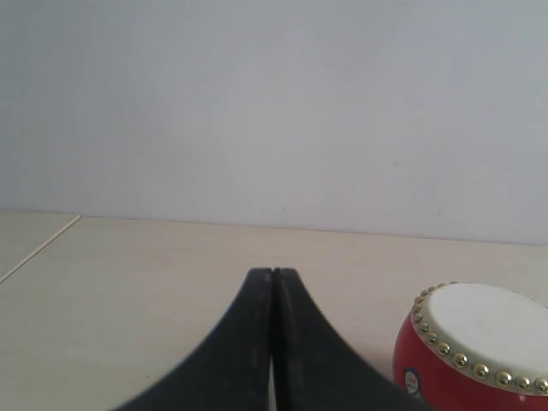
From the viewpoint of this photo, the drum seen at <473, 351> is 29.7 centimeters away.
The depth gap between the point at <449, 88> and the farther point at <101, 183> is 10.8 centimeters.
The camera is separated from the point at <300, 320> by 8.7 centimeters.
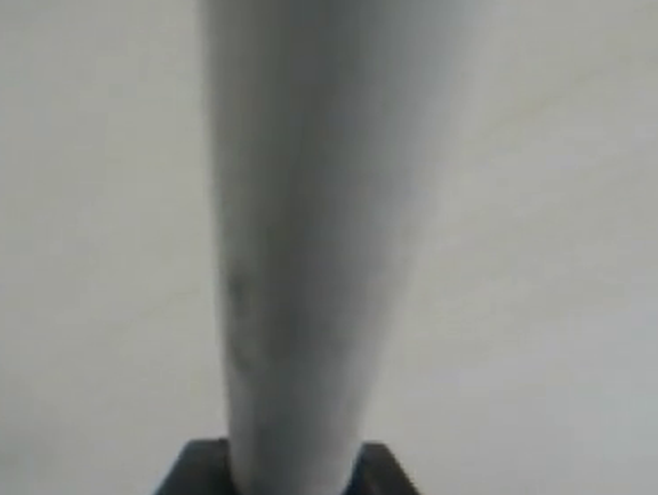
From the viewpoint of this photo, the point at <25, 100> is 14.9 centimeters away.
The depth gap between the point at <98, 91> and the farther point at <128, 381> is 3.8 centimeters.
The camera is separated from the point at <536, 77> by 15.5 centimeters.
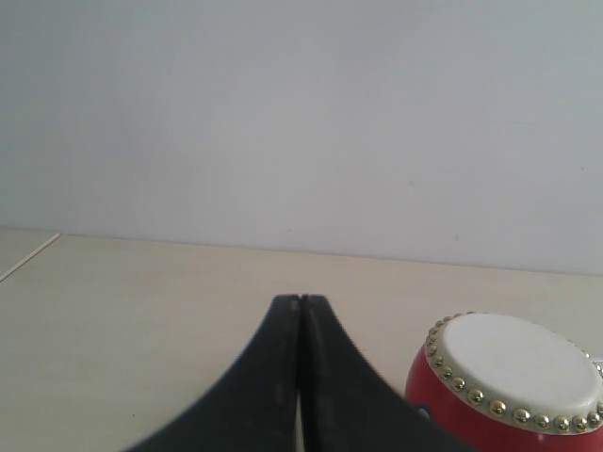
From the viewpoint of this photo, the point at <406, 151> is 61.4 centimeters away.
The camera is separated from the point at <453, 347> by 33.8 centimeters.
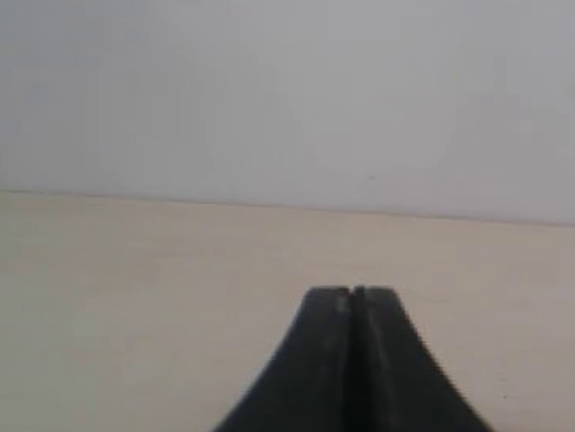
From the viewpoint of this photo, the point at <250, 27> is 61.7 centimeters away.
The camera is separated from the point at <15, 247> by 64.5 centimeters.
